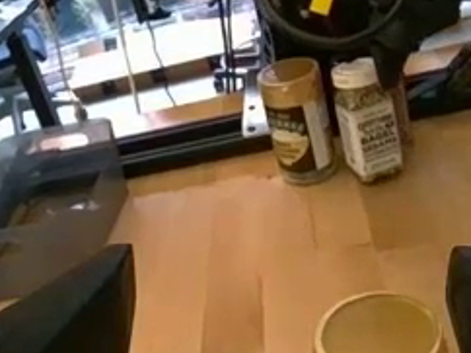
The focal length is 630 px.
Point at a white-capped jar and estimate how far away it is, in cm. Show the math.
Location: (362, 100)
Edge pixels: (355, 61), (379, 180)
Size in pixels = √((379 − 355)² + (180 − 61)²) = 121 px
Physical size ≈ 11.4 cm
Distance from the camera = focal length × physical size ÷ size in pixels = 630 × 11.4 ÷ 121 = 59.4 cm
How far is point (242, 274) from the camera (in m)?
0.525
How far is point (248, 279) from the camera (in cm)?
51.8
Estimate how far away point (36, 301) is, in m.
0.081
